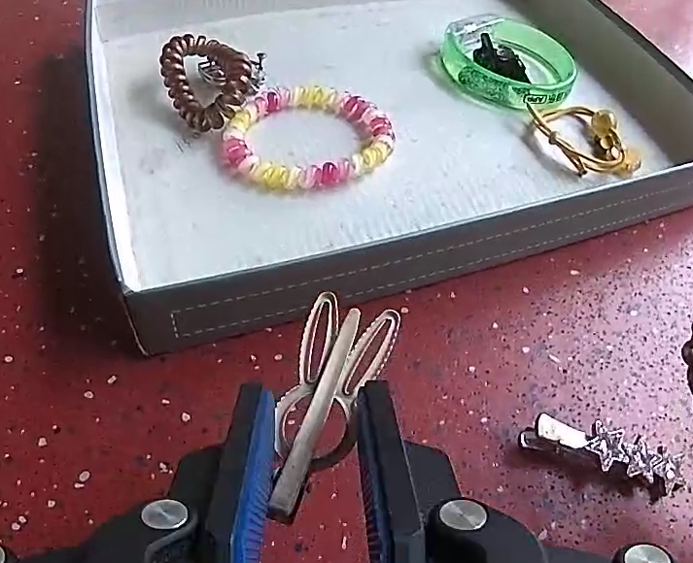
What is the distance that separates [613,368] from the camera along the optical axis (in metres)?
0.20

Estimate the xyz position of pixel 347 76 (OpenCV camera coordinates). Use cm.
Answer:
(0.1, -10.2, 28.8)

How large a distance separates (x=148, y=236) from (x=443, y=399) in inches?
4.83

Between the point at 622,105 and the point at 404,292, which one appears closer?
the point at 404,292

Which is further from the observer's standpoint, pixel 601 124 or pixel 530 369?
pixel 601 124

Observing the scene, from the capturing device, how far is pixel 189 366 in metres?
0.19

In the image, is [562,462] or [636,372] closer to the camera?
[562,462]

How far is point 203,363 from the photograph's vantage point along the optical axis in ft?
0.63

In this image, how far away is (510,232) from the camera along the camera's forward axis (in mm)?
207

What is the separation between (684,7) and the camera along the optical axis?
427mm

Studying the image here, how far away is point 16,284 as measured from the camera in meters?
0.20

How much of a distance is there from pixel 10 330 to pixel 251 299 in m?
0.09

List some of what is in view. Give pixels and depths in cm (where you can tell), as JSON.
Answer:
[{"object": "pink-yellow coil bracelet", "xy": [307, 151]}, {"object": "star-studded clip", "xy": [602, 447], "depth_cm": 17.6}, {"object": "grey tray", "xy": [155, 307], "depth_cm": 16.8}, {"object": "brown coil hair tie", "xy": [203, 79]}, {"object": "yellow tie", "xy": [587, 142]}, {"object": "green bangle", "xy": [509, 64]}]

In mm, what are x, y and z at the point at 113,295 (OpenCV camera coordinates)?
(-83, 6, 204)

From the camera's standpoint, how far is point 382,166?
249 mm

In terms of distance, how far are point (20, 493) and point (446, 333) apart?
0.499 ft

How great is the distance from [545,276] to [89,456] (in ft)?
0.58

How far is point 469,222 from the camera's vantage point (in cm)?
19.1
